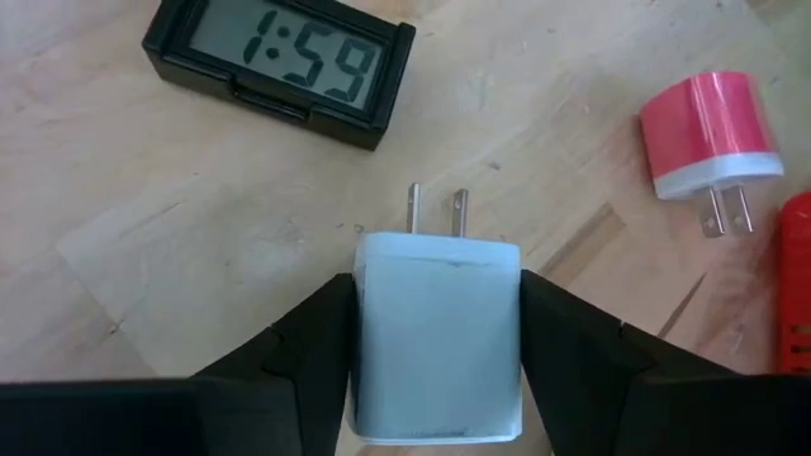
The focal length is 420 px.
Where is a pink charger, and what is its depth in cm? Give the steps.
Location: (710, 133)
Endpoints: (686, 80), (735, 227)
Apparent size = √((735 - 686)² + (227 - 80)²) = 155 px
True size ≈ 5.1 cm
Distance = focal length · true size / apparent size = 420 · 5.1 / 155 = 13.8 cm
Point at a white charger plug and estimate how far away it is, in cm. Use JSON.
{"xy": [436, 342], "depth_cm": 9.2}
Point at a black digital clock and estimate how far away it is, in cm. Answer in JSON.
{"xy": [280, 63], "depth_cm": 10.8}
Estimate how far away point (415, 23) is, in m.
0.14
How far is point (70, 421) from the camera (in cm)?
3.5
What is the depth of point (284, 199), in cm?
11.5
